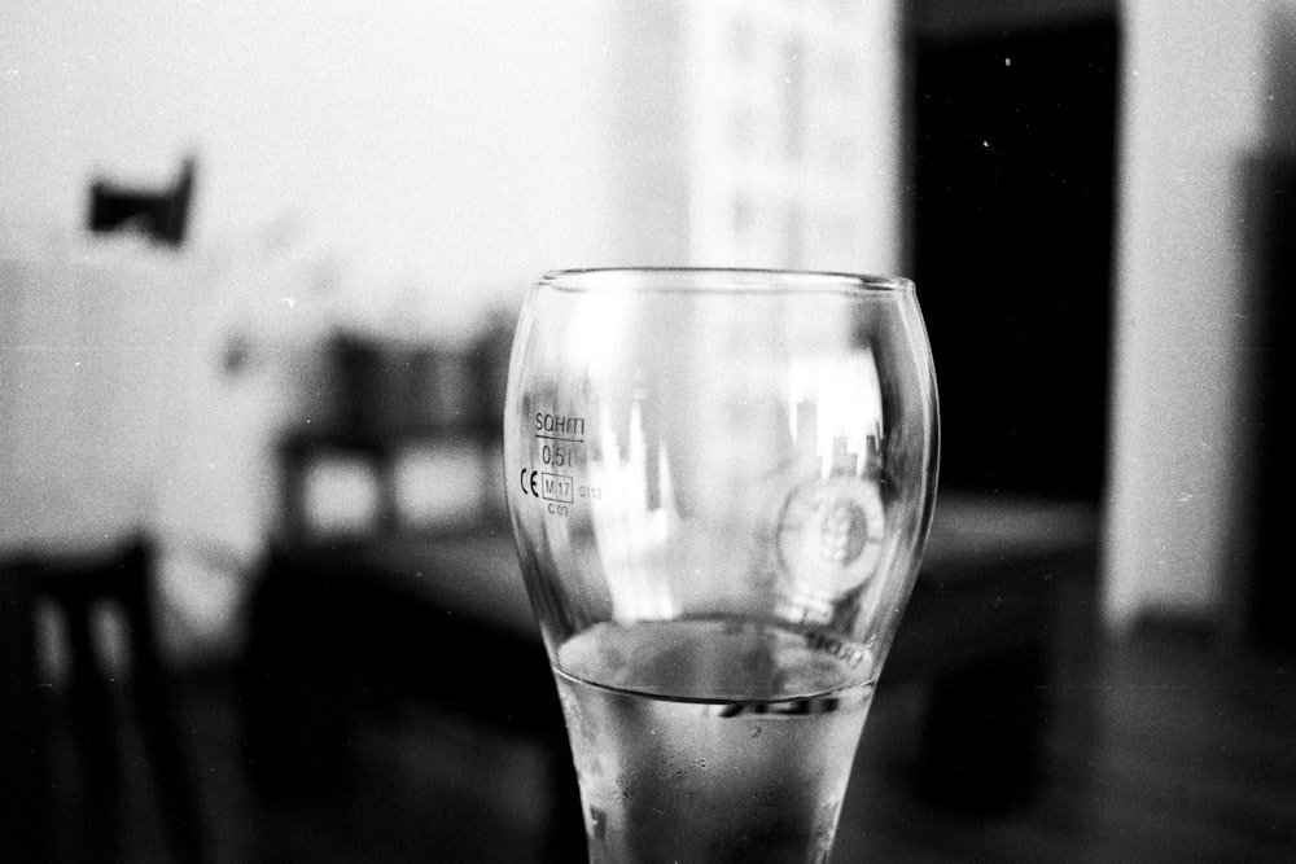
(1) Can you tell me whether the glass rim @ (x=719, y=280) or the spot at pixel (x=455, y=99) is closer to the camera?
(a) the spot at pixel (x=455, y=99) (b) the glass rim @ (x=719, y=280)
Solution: b
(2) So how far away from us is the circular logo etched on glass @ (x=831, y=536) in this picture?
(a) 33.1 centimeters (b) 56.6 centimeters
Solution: a
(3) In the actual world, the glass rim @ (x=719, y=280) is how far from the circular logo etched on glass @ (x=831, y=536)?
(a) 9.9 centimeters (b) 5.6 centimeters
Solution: b
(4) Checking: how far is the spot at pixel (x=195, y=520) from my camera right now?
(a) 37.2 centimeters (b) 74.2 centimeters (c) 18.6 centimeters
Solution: a
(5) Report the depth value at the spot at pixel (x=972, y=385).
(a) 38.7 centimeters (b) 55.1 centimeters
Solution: a
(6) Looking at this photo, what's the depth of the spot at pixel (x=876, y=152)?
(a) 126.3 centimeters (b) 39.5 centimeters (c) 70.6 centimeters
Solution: b
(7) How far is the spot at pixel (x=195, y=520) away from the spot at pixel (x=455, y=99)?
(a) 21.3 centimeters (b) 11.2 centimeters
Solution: b
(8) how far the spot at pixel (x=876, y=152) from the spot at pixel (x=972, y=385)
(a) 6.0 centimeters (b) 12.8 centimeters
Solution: a
